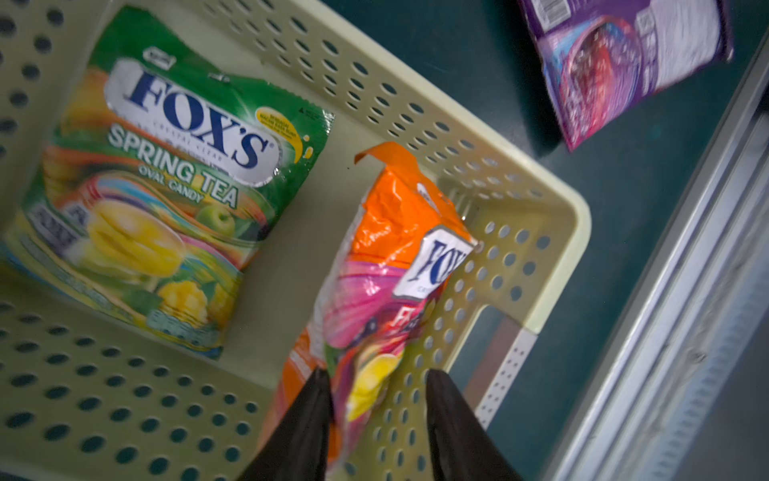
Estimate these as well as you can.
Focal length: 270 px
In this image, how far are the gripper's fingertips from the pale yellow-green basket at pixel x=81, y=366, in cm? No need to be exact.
17
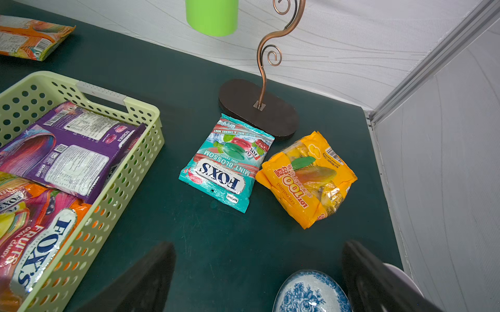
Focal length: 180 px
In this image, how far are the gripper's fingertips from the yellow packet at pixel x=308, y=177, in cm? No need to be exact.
27
